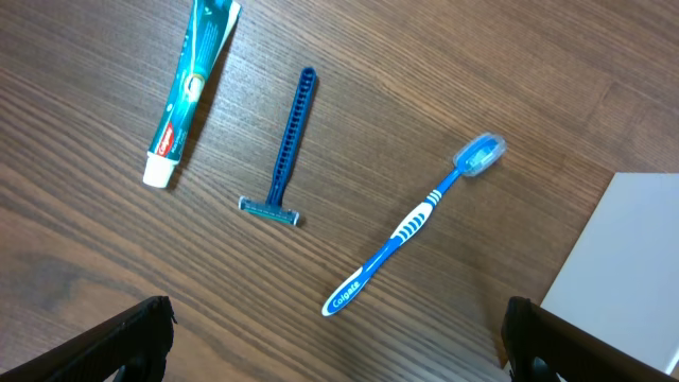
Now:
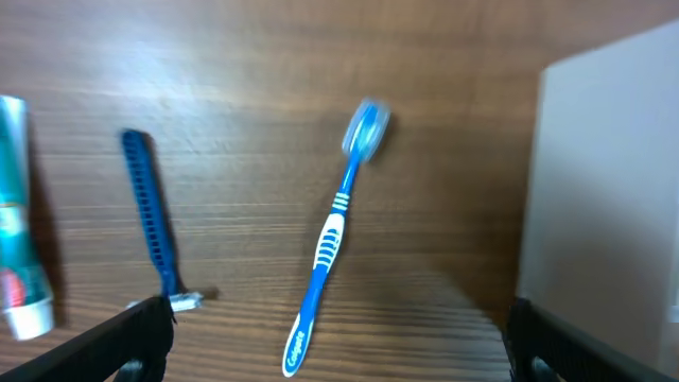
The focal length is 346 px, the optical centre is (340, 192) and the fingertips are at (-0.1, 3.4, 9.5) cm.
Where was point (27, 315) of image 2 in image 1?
[161, 166]
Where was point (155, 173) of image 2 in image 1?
[309, 109]
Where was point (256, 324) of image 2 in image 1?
[319, 261]
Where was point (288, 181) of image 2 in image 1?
[401, 164]
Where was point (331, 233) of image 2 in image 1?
[419, 217]
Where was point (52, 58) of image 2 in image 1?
out of view
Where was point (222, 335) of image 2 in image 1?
[288, 258]
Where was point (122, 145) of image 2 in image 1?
[297, 77]
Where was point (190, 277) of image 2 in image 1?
[289, 200]
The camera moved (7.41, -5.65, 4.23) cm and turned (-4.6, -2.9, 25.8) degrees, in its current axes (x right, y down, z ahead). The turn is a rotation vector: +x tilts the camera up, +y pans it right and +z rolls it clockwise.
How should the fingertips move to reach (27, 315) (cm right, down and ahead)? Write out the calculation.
In image 1: (161, 166)
Lens distortion: small
Corrected for the turn = (161, 166) rotated by (4.6, 2.9, -25.8) degrees = (182, 215)
Parallax in x = 182 - 27 = 155 px
Pixels from centre = 182 - 340 = -158 px
Depth = (focal length · move right - pixels from centre · move ahead) / parallax = (346 · 7.41 - (-158) · 4.23) / 155 = (2563.86 - (-668.34)) / 155 = 3232.2 / 155 = 20.9 cm
Right of the camera ≈ -19.2 cm
Down from the camera ≈ 7.5 cm
Offset = (right, down, depth) - fingertips = (-19.2, 7.5, 20.9) - (-0.1, 3.4, 9.5) = (-19.1, 4.1, 11.4) cm
Is that point where the fingertips would close? no
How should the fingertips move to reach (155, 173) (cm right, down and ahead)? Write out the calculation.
In image 1: (309, 109)
Lens distortion: small
Corrected for the turn = (309, 109) rotated by (4.6, 2.9, -25.8) degrees = (286, 99)
Parallax in x = 286 - 155 = 131 px
Pixels from centre = 286 - 340 = -54 px
Depth = (focal length · move right - pixels from centre · move ahead) / parallax = (346 · 7.41 - (-54) · 4.23) / 131 = (2563.86 - (-228.42)) / 131 = 2792.28 / 131 = 21.3 cm
Right of the camera = (x - centre x) · depth / focal length = (155 - 340) · 21.3 / 346 = -11.4 cm
Down from the camera = (y - centre y) · depth / focal length = (173 - 192) · 21.3 / 346 = -1.2 cm
Offset = (right, down, depth) - fingertips = (-11.4, -1.2, 21.3) - (-0.1, 3.4, 9.5) = (-11.3, -4.6, 11.8) cm
Is that point where the fingertips would close? no
